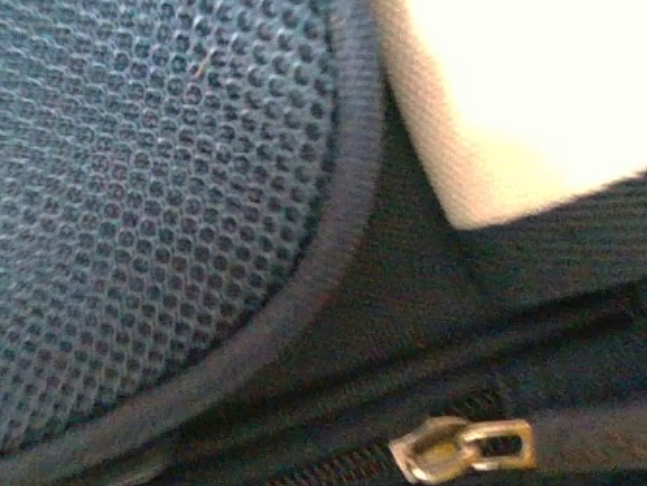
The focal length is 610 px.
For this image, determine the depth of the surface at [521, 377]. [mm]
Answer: 87 millimeters
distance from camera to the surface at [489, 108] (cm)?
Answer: 7.7 centimeters
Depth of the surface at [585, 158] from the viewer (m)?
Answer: 0.077 meters
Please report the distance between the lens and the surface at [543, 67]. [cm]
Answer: 7.5 centimeters
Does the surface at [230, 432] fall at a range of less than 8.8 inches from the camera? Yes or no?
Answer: yes
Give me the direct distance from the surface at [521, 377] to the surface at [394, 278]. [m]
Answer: 0.023 meters
